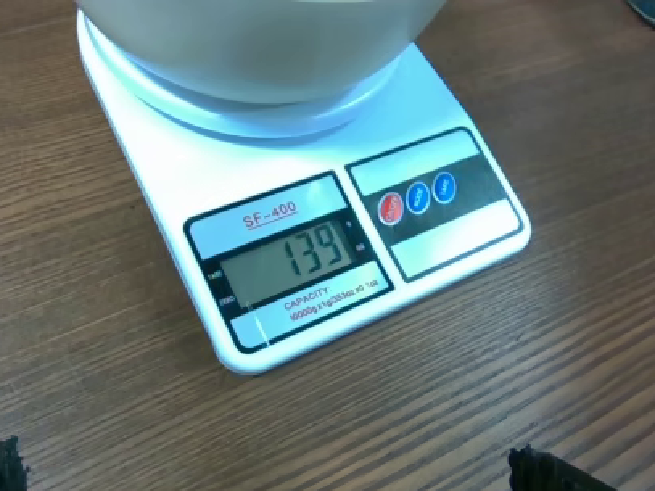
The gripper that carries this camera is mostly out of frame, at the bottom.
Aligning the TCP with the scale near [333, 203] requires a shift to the right.
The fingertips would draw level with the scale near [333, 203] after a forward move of 5.3 inches.
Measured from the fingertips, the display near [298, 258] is 4.6 inches away.
